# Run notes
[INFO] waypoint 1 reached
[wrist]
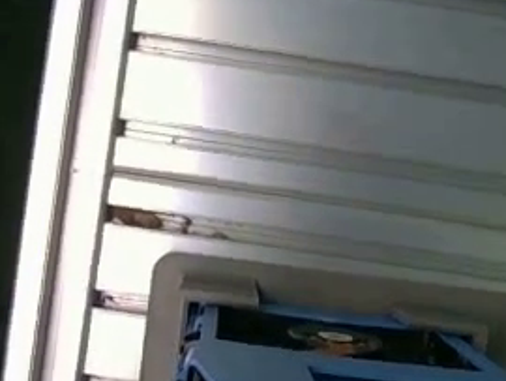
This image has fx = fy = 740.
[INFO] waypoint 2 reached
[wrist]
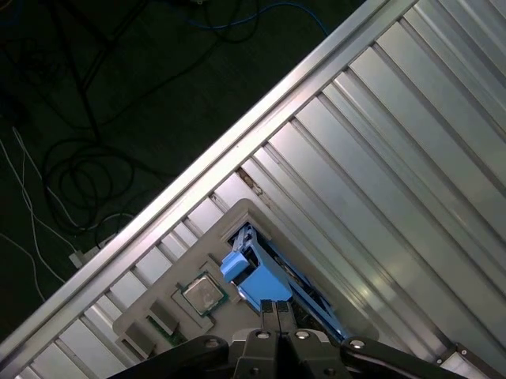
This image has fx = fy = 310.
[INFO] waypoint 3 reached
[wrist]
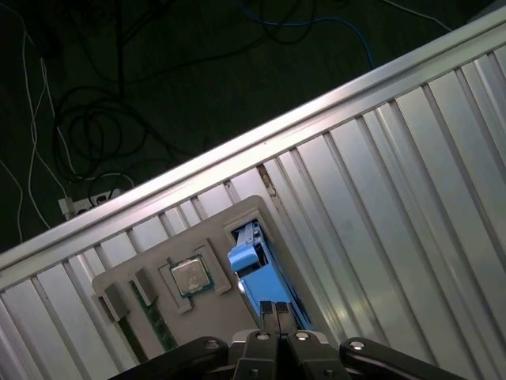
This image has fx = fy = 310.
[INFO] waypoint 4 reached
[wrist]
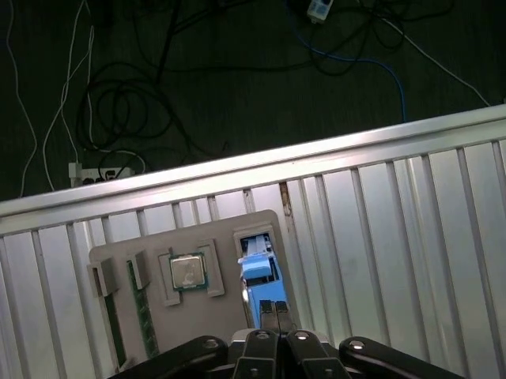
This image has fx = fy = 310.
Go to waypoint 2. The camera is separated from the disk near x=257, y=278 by 18.5 centimeters.
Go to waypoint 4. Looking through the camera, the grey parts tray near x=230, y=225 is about 33.8 centimeters away.
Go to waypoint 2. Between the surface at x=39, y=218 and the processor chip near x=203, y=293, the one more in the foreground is the processor chip near x=203, y=293.
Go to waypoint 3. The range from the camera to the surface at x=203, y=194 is 34.3 centimeters.
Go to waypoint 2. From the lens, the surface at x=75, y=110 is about 116.8 centimeters away.
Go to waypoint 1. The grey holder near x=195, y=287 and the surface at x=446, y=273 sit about 12.0 centimeters from each other.
